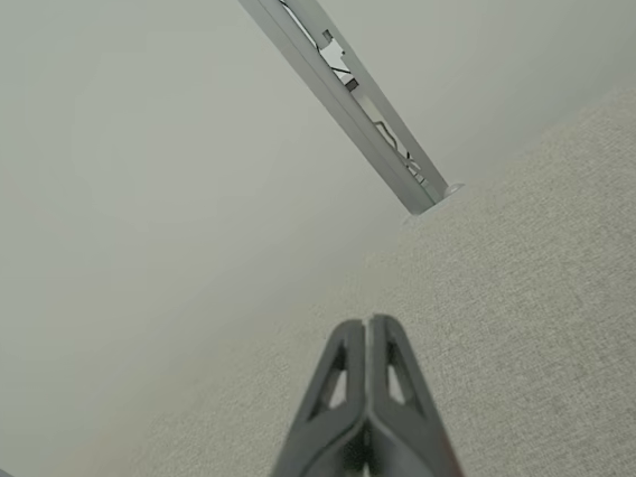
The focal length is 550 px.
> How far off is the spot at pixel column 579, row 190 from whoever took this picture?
About 33.7 cm
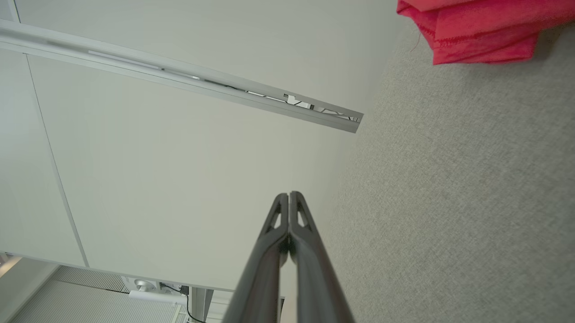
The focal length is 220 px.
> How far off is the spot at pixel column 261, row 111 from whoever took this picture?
About 70.5 cm
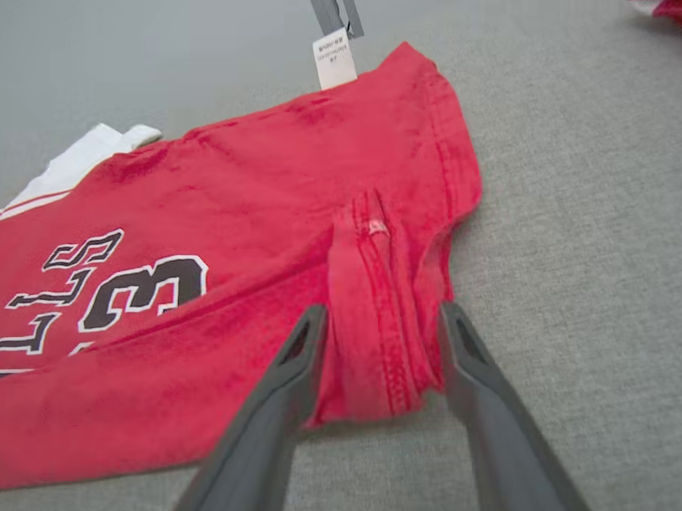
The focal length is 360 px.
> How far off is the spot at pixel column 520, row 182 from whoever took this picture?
About 15.9 cm
